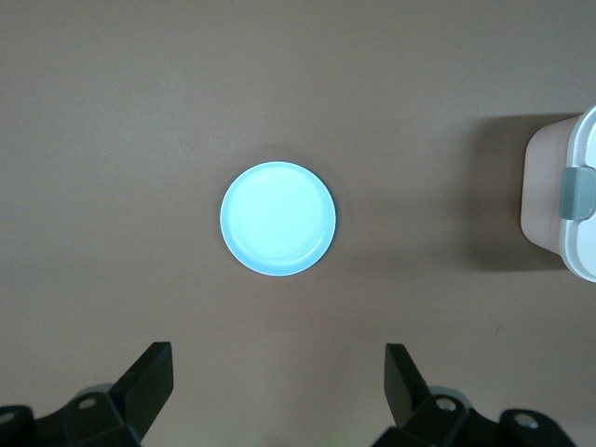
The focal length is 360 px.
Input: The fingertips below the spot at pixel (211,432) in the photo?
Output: no
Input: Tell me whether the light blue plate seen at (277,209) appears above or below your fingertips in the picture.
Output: above
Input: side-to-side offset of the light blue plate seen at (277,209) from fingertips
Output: left by 2.8 cm
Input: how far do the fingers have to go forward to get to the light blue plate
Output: about 43.6 cm
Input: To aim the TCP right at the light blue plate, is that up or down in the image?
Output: up
